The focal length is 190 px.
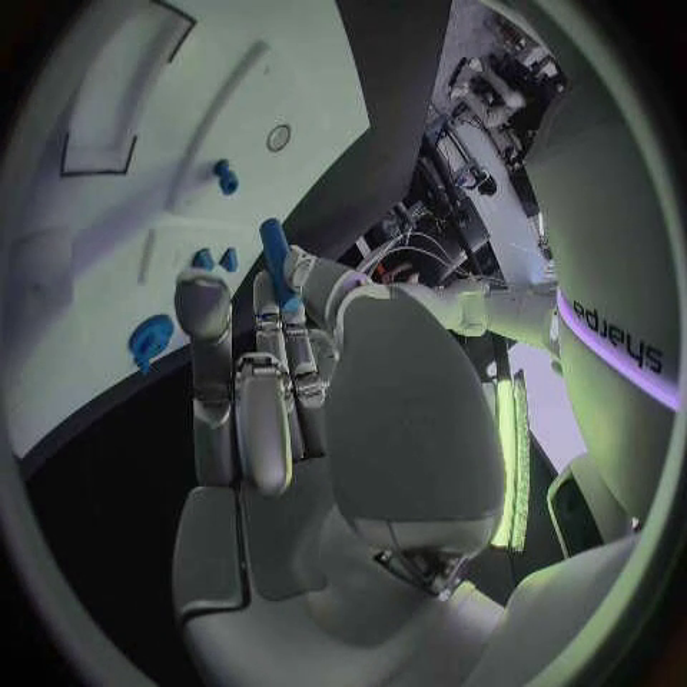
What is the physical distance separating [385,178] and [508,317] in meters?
0.384

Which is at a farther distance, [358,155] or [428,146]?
[428,146]

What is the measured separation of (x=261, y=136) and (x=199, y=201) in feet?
0.206

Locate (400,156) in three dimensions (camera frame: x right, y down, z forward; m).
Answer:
(0.119, -0.290, 0.301)

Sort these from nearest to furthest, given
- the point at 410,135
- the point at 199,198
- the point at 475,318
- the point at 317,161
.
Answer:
1. the point at 199,198
2. the point at 317,161
3. the point at 410,135
4. the point at 475,318

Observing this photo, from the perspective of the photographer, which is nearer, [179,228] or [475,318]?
[179,228]

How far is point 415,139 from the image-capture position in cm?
27.1

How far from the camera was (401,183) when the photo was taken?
0.452 m

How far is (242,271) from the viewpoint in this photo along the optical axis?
266mm

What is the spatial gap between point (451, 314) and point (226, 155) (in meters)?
0.476

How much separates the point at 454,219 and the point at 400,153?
0.305 meters

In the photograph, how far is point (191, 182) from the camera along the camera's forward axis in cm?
9.4

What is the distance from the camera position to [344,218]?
1.323 ft

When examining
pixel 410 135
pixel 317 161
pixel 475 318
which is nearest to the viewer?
pixel 317 161

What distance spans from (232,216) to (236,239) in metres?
0.037

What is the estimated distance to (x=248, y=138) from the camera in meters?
0.101

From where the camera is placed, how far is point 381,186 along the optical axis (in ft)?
1.240

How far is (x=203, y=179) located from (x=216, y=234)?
0.063 m

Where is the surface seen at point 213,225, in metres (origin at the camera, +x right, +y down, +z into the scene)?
(-0.119, -0.088, 0.147)

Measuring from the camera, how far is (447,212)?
479 mm

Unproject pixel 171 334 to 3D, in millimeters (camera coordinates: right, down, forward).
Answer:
(-218, -7, 192)

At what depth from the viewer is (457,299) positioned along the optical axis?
421 mm

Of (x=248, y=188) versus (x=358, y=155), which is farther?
(x=358, y=155)
